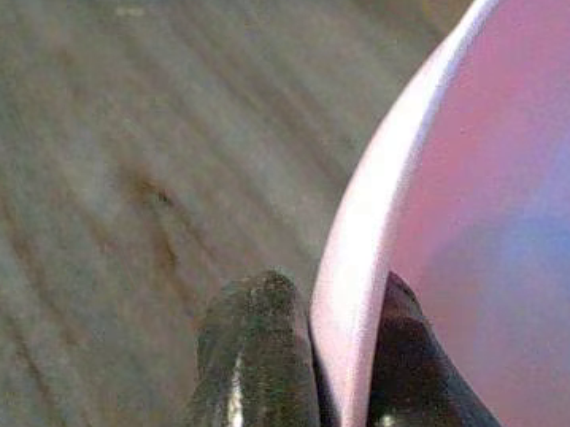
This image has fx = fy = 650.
Seen from the camera, the point at x=267, y=351 lies at a depth of 6.7 cm.
The point at x=534, y=235 has a depth from the camera of 13.2 cm.
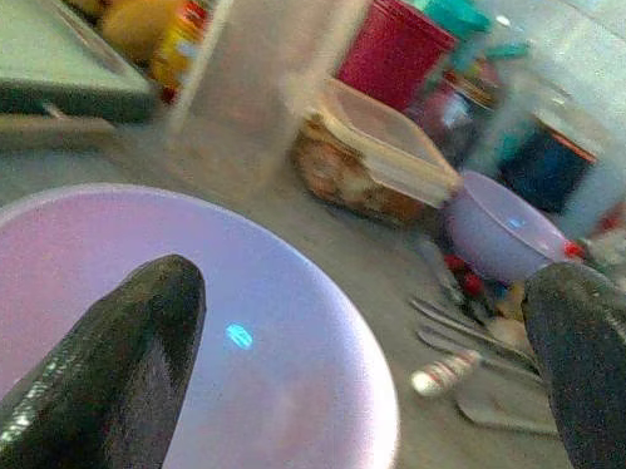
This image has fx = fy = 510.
Seen from the camera, the point at x=226, y=213 lies at a depth of 21.2 cm.
The point at x=111, y=386 has a depth from the camera of 6.1 cm.
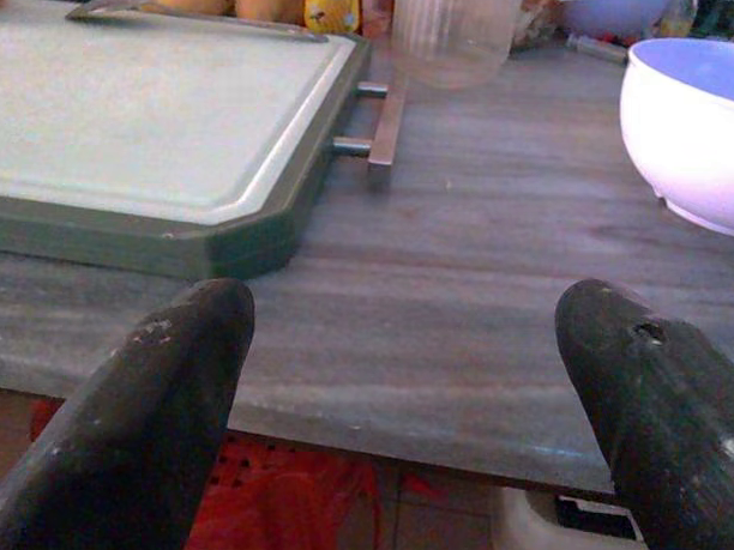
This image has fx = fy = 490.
Seen from the camera, the point at x=328, y=405 lies at a depth of 14.1 cm.
The point at x=488, y=116 has a depth from the camera of 32.2 cm.
